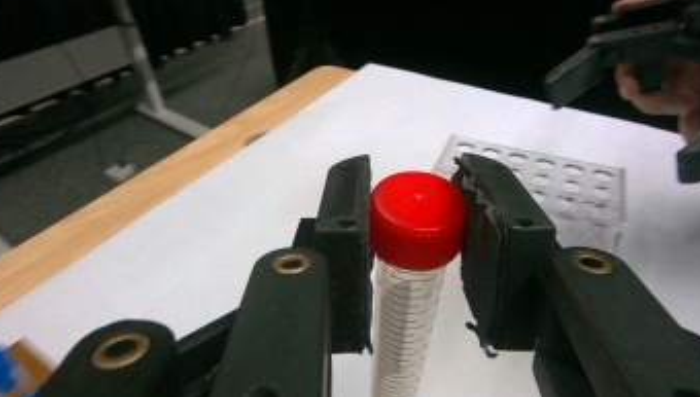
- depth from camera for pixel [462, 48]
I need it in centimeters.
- 122.7 cm
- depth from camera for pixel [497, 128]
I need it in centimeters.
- 55.9 cm
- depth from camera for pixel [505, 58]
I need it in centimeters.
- 115.6 cm
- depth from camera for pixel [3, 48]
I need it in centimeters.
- 171.6 cm
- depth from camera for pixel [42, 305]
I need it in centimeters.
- 39.3 cm
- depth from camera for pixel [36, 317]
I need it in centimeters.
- 38.3 cm
